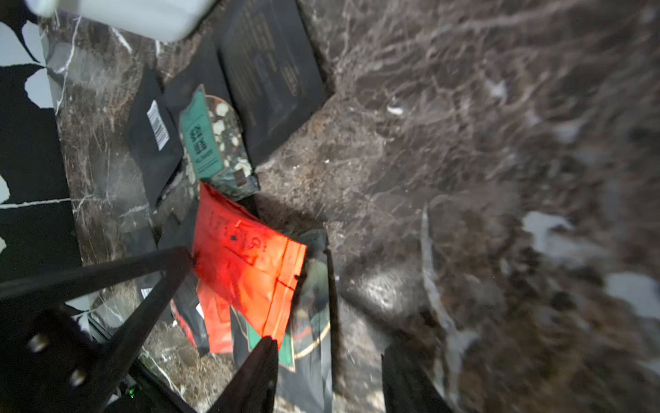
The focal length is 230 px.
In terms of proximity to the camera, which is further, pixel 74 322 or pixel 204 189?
pixel 204 189

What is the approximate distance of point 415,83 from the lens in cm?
8.2

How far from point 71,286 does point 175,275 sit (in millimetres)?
40

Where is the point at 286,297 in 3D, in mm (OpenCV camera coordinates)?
(-19, 39, 111)

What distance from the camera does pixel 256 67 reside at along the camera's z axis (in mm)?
115

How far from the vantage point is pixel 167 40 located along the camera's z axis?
0.147 meters

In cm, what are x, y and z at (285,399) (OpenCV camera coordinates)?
(-2.4, 10.2, 13.4)

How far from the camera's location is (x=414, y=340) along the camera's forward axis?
0.308 ft

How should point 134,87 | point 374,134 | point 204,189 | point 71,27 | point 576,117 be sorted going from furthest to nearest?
1. point 71,27
2. point 134,87
3. point 204,189
4. point 374,134
5. point 576,117

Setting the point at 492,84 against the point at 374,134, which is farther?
the point at 374,134

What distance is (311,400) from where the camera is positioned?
120mm

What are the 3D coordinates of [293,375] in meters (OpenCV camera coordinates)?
(-0.018, 0.081, 0.123)

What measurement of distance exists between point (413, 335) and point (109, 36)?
353 mm

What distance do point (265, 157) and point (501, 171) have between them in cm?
10.3

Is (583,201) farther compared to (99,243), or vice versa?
(99,243)

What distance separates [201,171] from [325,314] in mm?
117

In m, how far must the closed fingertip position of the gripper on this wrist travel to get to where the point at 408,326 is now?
0.034

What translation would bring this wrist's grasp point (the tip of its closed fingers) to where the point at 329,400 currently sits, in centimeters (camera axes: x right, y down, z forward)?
(0.1, 3.8, 2.2)

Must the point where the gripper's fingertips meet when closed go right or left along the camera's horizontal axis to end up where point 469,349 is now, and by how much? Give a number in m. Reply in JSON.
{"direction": "right", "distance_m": 0.051}

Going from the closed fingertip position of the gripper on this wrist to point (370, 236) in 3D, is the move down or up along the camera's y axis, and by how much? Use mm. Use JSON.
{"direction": "up", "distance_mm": 41}

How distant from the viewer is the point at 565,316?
2.66 inches

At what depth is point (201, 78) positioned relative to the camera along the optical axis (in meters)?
0.140

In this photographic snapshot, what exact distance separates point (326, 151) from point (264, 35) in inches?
2.34

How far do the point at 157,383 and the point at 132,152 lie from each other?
0.247 metres

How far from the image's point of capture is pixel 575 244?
65mm

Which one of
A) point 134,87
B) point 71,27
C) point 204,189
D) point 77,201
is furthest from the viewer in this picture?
point 77,201

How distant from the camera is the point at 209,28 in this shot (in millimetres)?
141
